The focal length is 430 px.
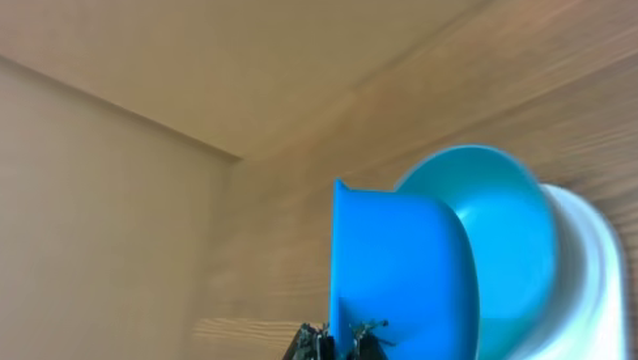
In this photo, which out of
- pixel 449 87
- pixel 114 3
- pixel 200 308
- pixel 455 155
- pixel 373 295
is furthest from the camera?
pixel 200 308

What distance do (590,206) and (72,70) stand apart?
0.82 metres

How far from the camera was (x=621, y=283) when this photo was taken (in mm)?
265

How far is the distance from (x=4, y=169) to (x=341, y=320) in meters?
0.87

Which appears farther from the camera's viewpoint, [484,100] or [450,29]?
[450,29]

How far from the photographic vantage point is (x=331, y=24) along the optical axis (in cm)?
57.5

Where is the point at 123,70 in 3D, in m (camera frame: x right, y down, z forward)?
(-0.333, -0.187, 0.754)

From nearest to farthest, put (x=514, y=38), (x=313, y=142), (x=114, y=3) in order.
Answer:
(x=514, y=38)
(x=114, y=3)
(x=313, y=142)

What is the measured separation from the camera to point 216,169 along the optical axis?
39.99 inches

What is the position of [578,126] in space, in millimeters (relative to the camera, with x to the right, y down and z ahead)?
(221, -46, 346)

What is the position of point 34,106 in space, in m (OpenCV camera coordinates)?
(-0.516, -0.133, 0.808)

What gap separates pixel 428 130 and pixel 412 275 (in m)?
0.43

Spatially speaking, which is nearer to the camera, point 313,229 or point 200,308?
point 313,229

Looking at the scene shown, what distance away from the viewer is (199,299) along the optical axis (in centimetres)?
92.0

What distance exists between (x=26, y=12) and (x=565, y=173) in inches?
29.30

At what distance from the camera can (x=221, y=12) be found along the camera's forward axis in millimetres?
590

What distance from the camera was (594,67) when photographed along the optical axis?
0.35 meters

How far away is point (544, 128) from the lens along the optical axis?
0.37m

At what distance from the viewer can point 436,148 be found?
48.3 centimetres

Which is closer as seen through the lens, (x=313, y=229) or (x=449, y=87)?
(x=449, y=87)

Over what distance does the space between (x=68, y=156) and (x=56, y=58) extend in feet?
0.59

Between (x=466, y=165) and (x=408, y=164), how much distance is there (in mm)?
199

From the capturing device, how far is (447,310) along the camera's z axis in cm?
9.4
